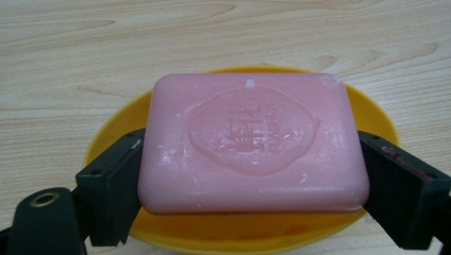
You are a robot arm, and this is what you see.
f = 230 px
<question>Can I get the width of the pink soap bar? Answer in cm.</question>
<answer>around 4.9 cm</answer>
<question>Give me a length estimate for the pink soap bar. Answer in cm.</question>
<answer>around 7.3 cm</answer>
